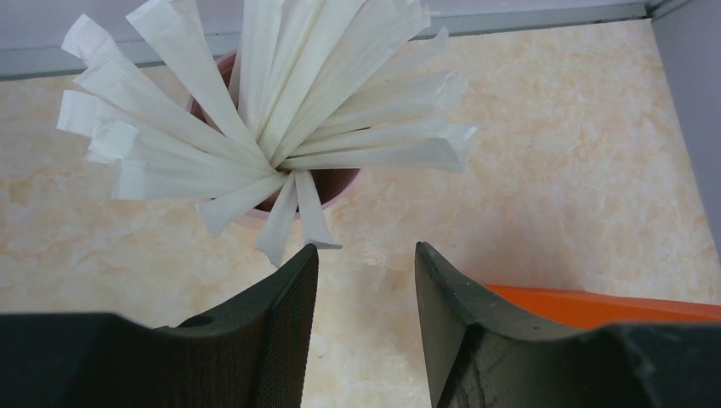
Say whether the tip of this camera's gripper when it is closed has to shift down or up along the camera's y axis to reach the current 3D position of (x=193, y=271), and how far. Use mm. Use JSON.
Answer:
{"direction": "down", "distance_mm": 41}

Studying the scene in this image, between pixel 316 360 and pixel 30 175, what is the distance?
290mm

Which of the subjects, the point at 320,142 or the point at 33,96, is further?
the point at 33,96

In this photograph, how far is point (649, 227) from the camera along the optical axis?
1.761 feet

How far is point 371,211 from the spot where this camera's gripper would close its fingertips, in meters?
0.241

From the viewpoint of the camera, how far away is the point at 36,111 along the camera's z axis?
0.299 metres

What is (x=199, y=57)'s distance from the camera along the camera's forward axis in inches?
5.97

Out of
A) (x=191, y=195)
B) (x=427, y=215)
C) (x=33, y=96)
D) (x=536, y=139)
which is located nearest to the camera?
(x=191, y=195)

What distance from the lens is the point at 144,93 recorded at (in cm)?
14.3

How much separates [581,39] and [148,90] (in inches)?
23.22

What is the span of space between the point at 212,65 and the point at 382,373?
0.329 m

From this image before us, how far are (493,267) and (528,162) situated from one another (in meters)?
0.145

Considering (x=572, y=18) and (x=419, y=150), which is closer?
(x=419, y=150)

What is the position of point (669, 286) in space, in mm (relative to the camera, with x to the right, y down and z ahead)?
(449, 121, 537)

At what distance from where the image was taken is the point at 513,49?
48.4cm

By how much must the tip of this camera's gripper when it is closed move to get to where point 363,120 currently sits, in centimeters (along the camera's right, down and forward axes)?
(-0.2, -6.4, 4.7)

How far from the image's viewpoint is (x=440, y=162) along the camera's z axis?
0.160m

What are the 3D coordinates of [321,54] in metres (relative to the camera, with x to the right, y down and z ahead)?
(-0.021, -0.070, 0.173)

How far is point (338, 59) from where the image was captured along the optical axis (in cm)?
17.5

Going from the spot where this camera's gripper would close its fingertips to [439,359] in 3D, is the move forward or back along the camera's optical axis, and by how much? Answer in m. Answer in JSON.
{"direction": "back", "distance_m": 0.053}

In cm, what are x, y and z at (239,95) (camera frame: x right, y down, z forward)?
(-7.1, -6.0, 20.3)

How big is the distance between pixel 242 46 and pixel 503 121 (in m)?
0.371

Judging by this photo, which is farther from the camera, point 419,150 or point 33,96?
point 33,96

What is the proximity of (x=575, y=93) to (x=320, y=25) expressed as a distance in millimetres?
477

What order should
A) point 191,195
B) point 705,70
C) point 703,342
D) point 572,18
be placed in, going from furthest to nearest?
1. point 705,70
2. point 572,18
3. point 191,195
4. point 703,342

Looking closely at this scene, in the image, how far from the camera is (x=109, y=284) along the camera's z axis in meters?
0.304

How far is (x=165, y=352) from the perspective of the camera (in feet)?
0.141
